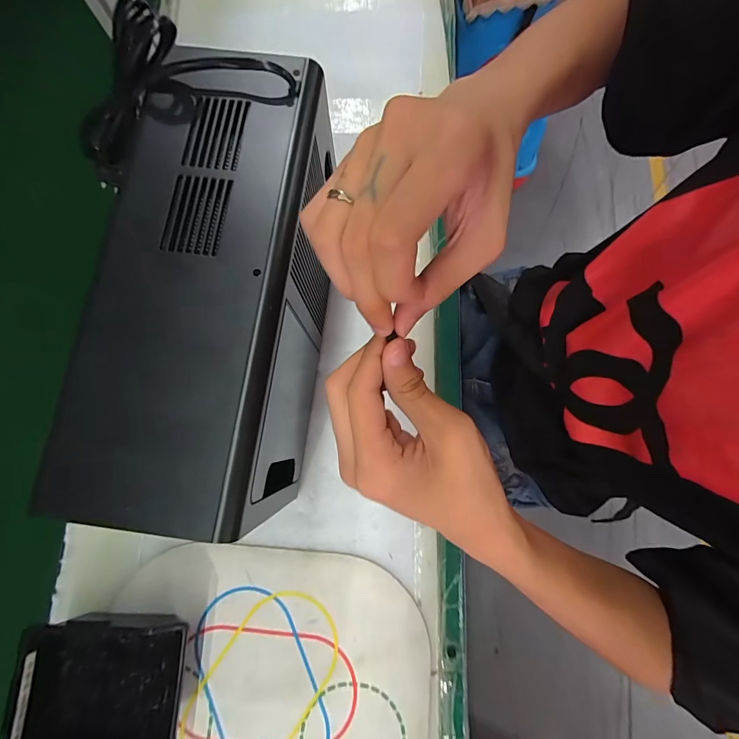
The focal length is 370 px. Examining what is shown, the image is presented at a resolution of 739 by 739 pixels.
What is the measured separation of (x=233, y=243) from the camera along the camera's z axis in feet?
0.824

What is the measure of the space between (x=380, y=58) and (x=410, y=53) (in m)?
0.044

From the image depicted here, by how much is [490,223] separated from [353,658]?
1.372 ft

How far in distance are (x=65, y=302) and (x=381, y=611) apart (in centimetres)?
125.0

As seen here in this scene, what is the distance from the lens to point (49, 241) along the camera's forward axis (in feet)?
3.310

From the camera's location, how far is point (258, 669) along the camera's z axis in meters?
0.366

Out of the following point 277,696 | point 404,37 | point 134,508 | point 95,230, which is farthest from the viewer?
point 95,230

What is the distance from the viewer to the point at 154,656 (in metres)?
0.349

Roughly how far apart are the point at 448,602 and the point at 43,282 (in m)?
1.306

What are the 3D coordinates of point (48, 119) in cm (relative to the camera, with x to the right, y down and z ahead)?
(-74.8, -58.3, 85.4)

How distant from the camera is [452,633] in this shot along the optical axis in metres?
0.382

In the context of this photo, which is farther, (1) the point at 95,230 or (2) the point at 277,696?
(1) the point at 95,230

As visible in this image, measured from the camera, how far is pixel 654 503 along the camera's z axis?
0.287 metres

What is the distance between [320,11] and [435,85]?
19.2 centimetres

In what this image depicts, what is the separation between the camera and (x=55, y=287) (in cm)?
106.6

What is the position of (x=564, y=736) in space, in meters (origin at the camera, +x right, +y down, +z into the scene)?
(0.537, 1.010, 1.010)

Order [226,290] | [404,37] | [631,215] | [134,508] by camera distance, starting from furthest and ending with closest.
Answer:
[631,215]
[404,37]
[226,290]
[134,508]

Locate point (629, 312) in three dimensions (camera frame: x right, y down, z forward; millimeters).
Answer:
(201, -44, 283)

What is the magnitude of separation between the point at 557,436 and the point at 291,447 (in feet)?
0.988

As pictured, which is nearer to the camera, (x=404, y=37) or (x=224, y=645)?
(x=224, y=645)

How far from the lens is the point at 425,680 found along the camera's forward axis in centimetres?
36.6

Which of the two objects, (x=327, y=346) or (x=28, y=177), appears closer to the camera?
(x=327, y=346)

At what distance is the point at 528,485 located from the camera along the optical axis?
505 millimetres
